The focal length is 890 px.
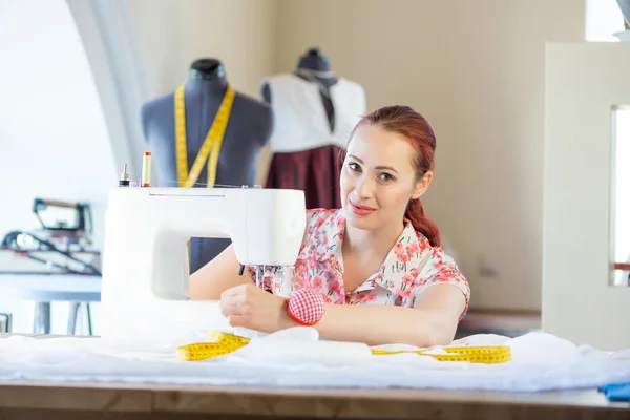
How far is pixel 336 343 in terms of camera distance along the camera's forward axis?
4.25ft

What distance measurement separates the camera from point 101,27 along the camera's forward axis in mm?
3766

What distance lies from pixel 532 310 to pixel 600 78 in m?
2.40

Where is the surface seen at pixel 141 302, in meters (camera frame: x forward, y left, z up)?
(1.61, 0.31, -0.17)

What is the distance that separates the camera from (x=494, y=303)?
5.62 meters

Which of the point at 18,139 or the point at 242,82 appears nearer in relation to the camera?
the point at 18,139

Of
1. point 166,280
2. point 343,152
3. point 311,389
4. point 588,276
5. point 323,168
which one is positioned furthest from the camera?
point 323,168

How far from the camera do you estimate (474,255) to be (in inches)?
223

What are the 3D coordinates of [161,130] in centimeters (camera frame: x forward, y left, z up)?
(353, 61, 31)

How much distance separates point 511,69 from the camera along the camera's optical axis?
565 cm

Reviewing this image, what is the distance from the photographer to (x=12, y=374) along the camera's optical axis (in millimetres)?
1147

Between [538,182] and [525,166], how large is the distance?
126 millimetres

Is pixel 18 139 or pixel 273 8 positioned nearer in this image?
pixel 18 139

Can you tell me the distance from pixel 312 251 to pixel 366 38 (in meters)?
3.98

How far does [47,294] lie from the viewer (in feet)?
9.43

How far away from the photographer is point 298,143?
4.31m

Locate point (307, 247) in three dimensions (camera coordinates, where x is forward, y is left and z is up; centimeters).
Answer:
(208, 2, -9)

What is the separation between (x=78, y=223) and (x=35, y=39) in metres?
0.82

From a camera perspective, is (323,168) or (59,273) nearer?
(59,273)

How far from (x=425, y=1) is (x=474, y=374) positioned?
489cm

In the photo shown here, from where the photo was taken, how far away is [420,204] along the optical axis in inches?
84.3

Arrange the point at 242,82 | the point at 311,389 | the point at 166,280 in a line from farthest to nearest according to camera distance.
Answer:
1. the point at 242,82
2. the point at 166,280
3. the point at 311,389

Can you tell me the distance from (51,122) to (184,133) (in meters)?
0.83
